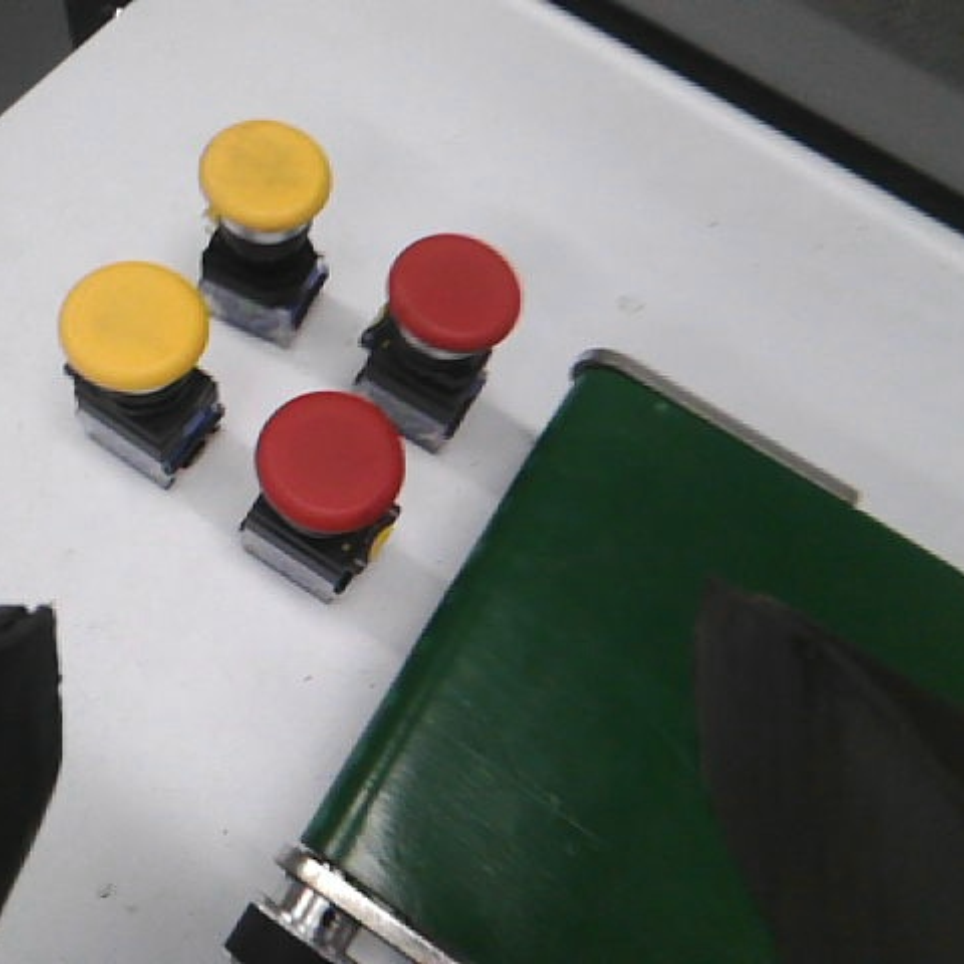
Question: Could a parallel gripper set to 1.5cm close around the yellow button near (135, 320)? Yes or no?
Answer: no

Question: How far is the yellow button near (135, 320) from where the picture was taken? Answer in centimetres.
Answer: About 25.5cm.

